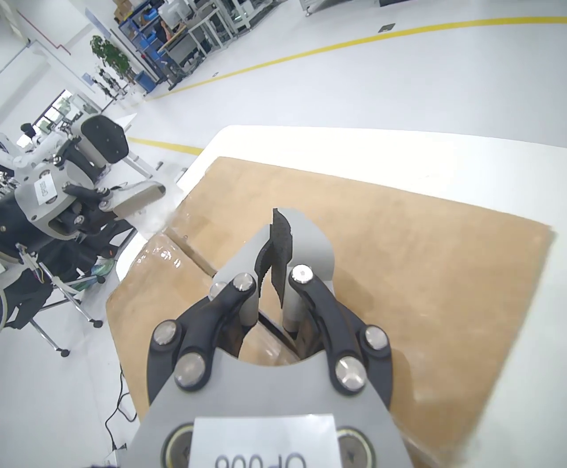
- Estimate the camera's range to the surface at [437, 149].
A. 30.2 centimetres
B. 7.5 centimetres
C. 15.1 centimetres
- A
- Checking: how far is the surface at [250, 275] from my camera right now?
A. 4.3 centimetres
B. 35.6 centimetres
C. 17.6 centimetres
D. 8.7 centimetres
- D
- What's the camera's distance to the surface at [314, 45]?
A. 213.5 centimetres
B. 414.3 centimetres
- A
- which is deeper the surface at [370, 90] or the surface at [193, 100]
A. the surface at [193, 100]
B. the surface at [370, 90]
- A
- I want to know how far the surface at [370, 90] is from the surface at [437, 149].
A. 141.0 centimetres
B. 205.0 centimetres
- A
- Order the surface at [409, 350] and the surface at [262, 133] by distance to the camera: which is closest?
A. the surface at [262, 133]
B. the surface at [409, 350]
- B
